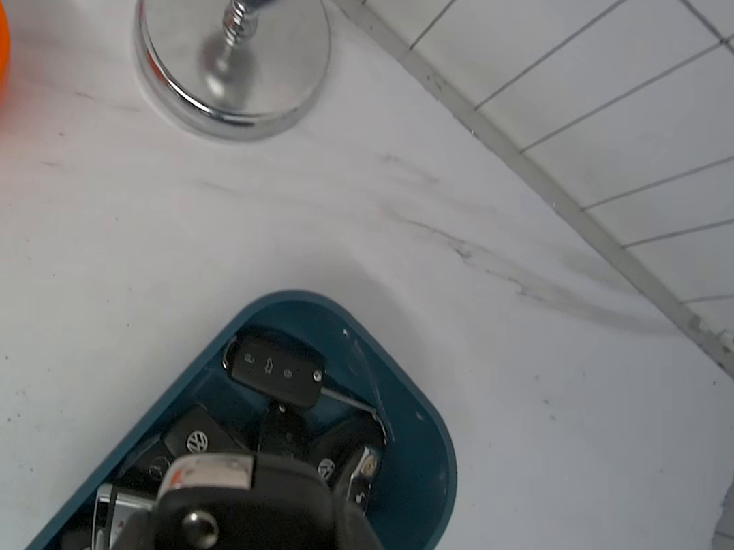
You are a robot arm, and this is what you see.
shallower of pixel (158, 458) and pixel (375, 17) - pixel (158, 458)
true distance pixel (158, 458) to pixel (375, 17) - 373 mm
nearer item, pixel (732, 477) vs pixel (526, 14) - pixel (526, 14)
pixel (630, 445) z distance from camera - 462 mm
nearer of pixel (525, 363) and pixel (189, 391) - pixel (189, 391)
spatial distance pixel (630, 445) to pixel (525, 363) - 118 mm
